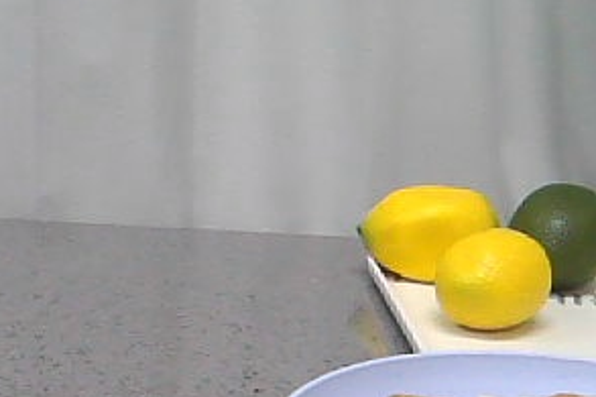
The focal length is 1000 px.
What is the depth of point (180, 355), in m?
0.508
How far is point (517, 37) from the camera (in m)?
0.747
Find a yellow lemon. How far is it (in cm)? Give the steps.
Pixel: (497, 273)
Endpoints: (436, 278), (550, 278)
Size in the image = 550 - 436 = 114 px
Physical size: about 6.1 cm
Depth = focal length * physical size / size in the image = 1000 * 6.1 / 114 = 53.5 cm
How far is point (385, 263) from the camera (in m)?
0.658
